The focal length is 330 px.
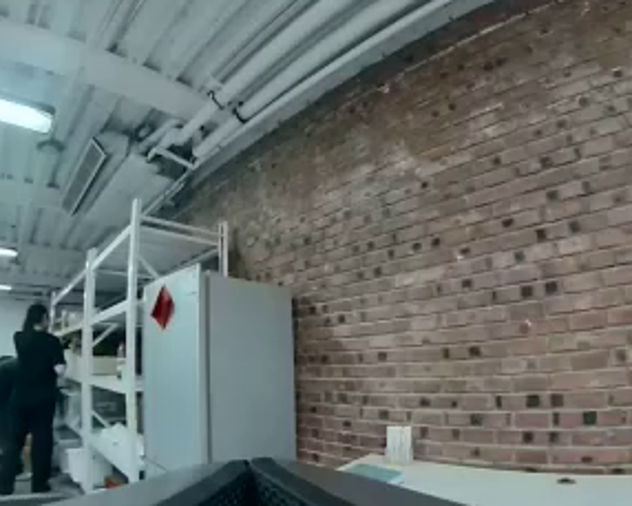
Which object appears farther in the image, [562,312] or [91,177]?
[91,177]

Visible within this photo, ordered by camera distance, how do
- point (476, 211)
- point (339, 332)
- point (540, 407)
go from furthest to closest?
point (339, 332), point (476, 211), point (540, 407)

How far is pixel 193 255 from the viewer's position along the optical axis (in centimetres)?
205.1

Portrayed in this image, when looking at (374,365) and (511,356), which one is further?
(374,365)

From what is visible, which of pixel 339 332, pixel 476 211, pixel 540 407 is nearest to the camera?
pixel 540 407

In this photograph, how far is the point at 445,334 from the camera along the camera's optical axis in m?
1.17

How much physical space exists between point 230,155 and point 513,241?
1.81m

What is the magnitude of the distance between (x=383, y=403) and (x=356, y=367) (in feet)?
0.60

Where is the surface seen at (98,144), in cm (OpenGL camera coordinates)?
(-144.5, 78.3, -195.1)

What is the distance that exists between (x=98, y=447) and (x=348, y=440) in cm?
153.1

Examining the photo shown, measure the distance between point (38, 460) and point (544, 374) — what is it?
2.96 metres

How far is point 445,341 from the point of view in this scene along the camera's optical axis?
1.16 meters

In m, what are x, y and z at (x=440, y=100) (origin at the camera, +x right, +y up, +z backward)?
(0.524, 0.631, -1.339)

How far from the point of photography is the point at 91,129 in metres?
2.12

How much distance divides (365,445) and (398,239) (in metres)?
0.85

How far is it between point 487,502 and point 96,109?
2.87 meters

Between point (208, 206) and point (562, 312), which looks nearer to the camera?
point (562, 312)

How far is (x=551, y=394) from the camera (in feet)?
2.97

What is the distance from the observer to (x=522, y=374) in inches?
38.47

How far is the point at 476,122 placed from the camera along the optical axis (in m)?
1.23

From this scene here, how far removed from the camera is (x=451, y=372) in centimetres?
111.9

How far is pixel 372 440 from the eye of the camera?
123.4 cm

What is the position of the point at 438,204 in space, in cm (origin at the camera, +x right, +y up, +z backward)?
(47.0, 18.9, -128.0)
